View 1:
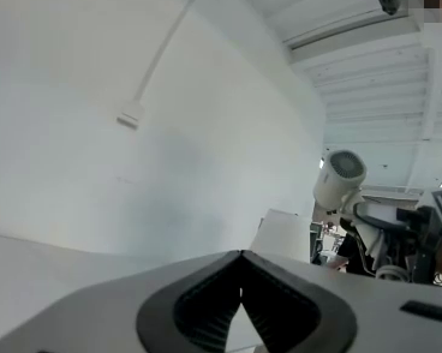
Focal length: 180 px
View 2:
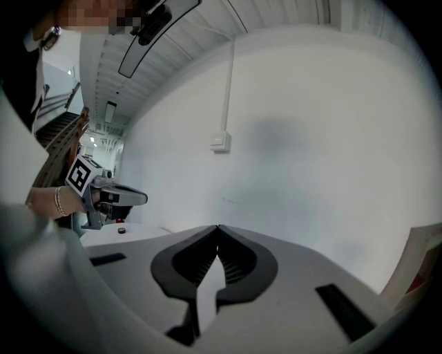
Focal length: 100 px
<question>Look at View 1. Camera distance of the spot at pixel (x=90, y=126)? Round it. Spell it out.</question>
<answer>twenty-four inches</answer>
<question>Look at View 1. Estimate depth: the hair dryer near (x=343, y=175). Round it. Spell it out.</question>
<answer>ten inches</answer>
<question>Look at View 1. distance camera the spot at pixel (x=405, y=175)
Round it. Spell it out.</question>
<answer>one hundred twenty-two inches</answer>
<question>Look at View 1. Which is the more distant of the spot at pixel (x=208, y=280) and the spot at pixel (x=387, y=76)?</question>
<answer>the spot at pixel (x=387, y=76)</answer>
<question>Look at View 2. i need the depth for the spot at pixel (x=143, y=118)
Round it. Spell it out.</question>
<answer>fifty-five inches</answer>
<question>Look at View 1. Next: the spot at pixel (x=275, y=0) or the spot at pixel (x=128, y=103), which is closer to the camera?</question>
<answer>the spot at pixel (x=128, y=103)</answer>
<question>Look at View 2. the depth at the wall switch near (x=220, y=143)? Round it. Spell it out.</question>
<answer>eighteen inches</answer>
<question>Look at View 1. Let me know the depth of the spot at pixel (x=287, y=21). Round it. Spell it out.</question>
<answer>forty-six inches</answer>
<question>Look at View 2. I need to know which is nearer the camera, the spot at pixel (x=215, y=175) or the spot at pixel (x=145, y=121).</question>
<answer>the spot at pixel (x=215, y=175)</answer>
